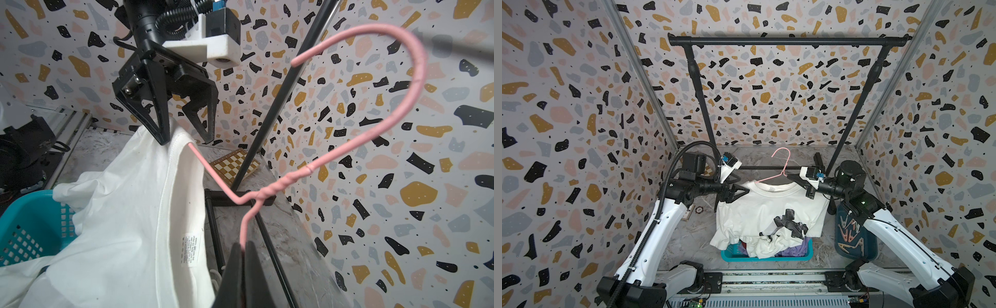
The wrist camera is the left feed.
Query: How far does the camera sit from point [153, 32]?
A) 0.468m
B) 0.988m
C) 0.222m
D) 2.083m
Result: C)
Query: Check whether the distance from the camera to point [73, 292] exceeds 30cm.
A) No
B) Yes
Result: A)
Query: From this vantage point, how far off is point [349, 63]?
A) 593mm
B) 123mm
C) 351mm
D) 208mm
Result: A)
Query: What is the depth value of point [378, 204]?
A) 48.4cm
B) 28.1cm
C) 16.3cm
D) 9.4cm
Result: A)
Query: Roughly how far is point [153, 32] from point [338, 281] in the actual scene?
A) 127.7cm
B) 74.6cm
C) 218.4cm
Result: B)
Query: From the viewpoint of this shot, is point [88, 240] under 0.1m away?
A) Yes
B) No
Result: B)
